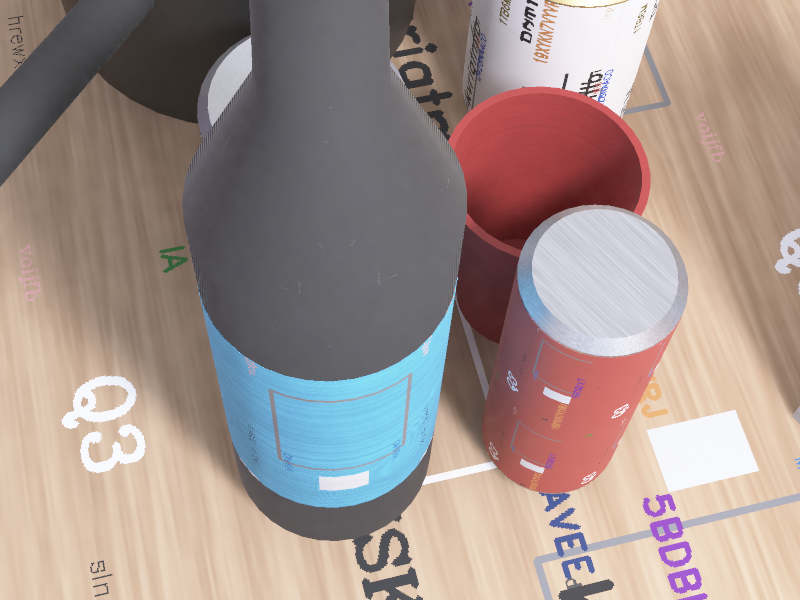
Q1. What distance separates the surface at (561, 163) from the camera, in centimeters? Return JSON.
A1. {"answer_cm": 51.7}

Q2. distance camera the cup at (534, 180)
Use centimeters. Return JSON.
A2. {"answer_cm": 52.9}

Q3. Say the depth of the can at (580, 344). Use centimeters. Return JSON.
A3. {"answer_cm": 39.8}

